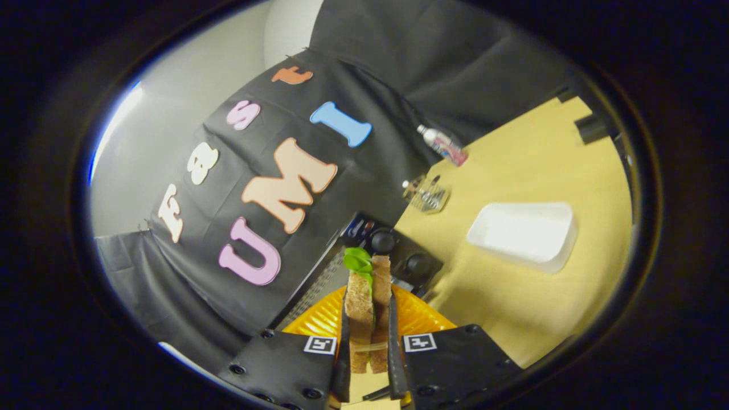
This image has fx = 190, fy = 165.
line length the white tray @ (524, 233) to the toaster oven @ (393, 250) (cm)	18
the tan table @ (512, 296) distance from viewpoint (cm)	14
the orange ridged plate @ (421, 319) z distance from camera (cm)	8
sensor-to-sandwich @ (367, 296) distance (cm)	10
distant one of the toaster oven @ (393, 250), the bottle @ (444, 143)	bottle
